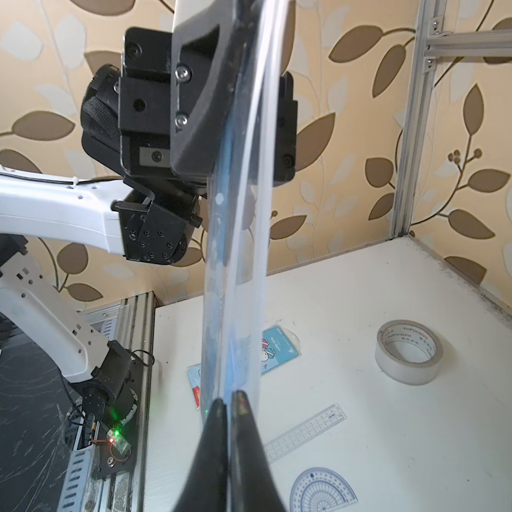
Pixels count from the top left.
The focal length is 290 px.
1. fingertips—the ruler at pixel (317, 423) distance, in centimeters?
Around 44.6 cm, I'd say.
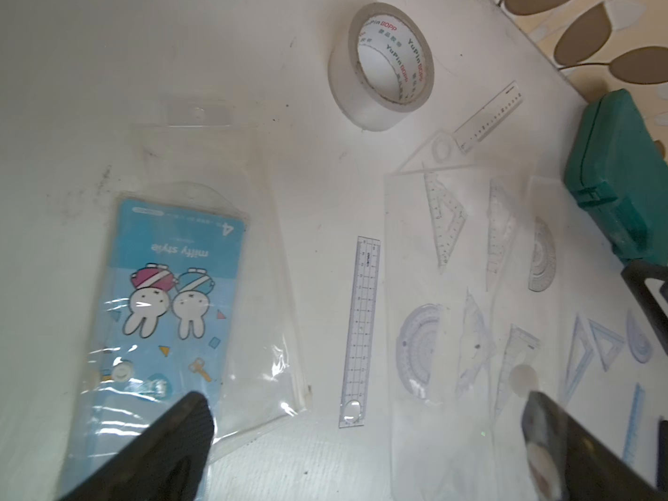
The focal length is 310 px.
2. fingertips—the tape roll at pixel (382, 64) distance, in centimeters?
Around 33.0 cm, I'd say.
